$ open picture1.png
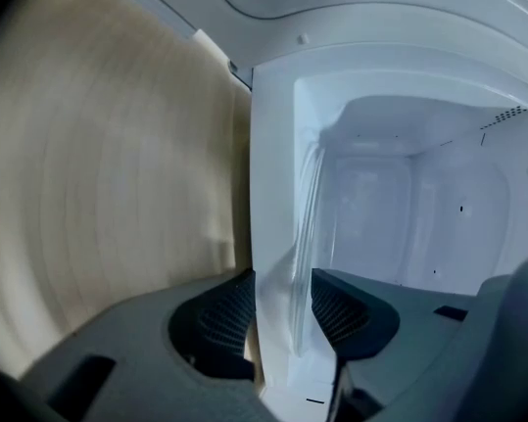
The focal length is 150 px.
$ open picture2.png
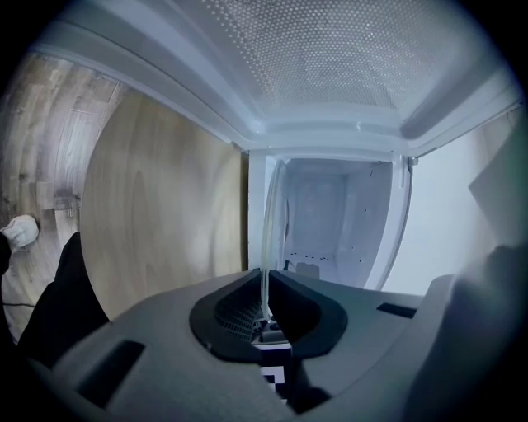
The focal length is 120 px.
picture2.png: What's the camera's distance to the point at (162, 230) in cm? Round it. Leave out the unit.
10
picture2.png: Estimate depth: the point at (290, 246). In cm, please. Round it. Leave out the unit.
45
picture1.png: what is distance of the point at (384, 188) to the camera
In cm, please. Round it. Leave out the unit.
19
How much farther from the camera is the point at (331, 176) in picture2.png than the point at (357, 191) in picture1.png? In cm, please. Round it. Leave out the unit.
14
